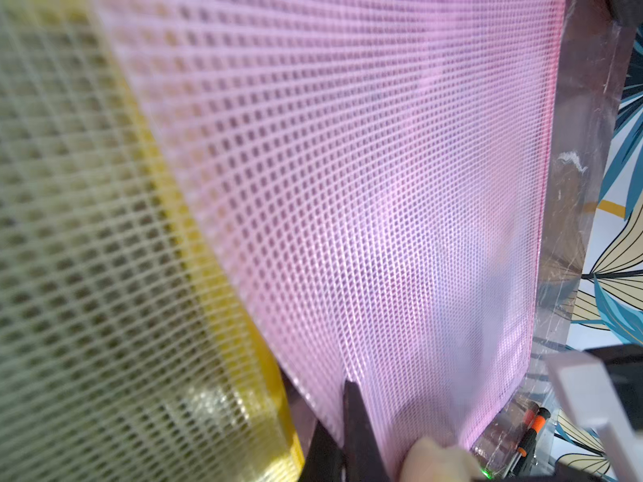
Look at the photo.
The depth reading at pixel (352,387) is 8.7 cm.
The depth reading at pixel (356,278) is 9.6 cm.
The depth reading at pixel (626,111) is 37.8 cm.
